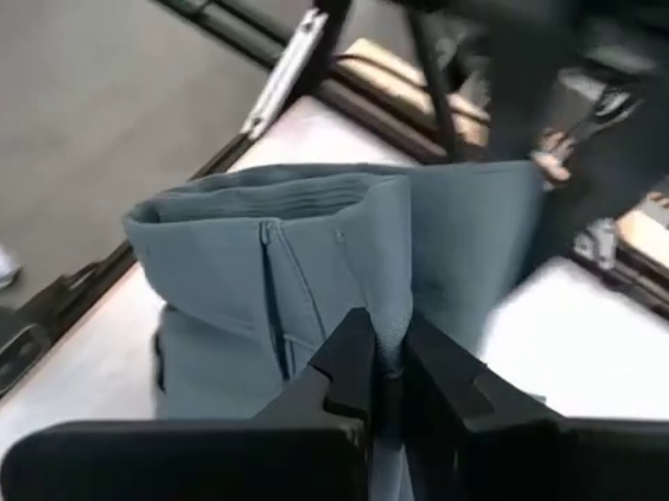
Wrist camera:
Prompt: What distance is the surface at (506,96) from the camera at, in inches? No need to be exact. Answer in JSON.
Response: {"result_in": 5}

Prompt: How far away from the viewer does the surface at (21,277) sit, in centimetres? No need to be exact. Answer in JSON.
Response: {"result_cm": 109}

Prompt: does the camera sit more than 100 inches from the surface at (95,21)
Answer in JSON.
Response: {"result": false}

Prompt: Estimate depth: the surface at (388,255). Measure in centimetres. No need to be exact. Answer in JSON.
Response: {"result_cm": 10}

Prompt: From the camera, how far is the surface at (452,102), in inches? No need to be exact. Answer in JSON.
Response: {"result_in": 20}

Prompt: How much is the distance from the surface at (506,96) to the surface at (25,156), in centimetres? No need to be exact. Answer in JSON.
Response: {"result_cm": 146}

